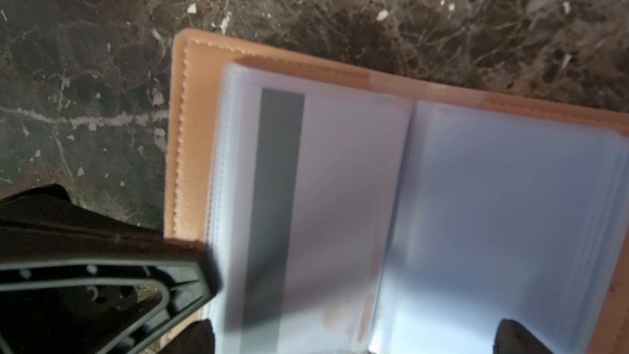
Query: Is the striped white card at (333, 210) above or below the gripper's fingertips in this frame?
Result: In the frame, the striped white card at (333, 210) is above the gripper's fingertips.
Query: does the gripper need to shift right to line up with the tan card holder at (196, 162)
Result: nope
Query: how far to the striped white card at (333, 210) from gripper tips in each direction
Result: Move the gripper 0.4 cm left, 2.9 cm up and 2.2 cm forward.
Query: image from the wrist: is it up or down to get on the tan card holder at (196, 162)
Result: That's a move up.
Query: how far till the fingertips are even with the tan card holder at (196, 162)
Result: About 2.9 cm.
